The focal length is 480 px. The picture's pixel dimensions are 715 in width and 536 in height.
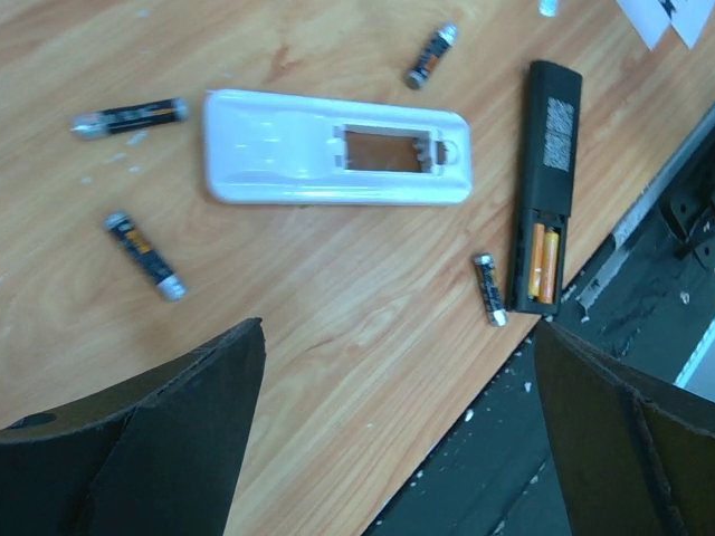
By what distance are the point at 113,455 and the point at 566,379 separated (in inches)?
3.83

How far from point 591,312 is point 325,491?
19.8 centimetres

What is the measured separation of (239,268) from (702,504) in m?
0.20

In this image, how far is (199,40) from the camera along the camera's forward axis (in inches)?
8.82

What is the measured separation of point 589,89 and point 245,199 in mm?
238

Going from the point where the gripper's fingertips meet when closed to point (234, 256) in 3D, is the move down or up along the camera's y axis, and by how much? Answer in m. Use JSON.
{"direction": "up", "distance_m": 0.024}

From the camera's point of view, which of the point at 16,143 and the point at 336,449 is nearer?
the point at 16,143

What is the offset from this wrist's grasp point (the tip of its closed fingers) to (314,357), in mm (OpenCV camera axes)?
(-33, 25, 92)

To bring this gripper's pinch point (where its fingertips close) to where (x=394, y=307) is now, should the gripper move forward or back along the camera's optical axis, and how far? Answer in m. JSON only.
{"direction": "forward", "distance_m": 0.107}

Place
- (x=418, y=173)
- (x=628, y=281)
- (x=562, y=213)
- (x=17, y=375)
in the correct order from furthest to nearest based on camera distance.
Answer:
(x=628, y=281) → (x=562, y=213) → (x=418, y=173) → (x=17, y=375)

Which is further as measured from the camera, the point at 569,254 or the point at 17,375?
the point at 569,254

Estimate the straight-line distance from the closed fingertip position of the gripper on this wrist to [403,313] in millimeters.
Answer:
109

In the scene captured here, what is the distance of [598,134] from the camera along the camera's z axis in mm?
309

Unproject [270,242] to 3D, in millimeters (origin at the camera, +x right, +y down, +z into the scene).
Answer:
(-40, -12, 234)

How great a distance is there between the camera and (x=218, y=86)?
0.23 m

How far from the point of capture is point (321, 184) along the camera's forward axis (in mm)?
223

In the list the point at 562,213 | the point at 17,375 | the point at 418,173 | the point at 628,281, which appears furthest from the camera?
the point at 628,281

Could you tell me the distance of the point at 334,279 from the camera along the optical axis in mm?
244

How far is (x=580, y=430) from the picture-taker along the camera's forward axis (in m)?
0.11

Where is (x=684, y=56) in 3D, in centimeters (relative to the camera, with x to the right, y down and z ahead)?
(24.7, -16.1, 34.2)

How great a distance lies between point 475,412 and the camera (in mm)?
270

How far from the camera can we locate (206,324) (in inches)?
8.78

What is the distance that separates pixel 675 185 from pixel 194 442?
14.12 inches

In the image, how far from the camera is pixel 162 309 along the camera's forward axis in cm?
21.7

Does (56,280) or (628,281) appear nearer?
(56,280)

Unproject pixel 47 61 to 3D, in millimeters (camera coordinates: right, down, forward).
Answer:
(-123, -82, 204)
